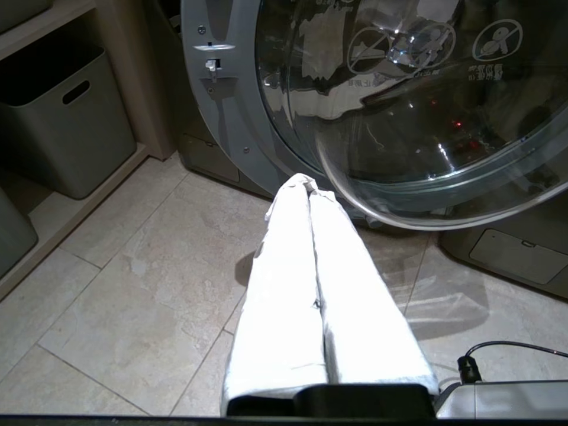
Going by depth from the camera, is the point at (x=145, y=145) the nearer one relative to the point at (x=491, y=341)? Nope
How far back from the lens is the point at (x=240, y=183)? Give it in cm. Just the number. 102.0
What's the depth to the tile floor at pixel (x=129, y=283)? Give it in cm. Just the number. 89.2
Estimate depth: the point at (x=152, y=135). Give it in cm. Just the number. 106.2
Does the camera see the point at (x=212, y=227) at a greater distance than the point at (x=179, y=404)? Yep
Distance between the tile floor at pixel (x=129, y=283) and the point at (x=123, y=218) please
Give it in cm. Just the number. 20.9
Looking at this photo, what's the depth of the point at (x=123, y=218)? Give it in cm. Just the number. 101.8
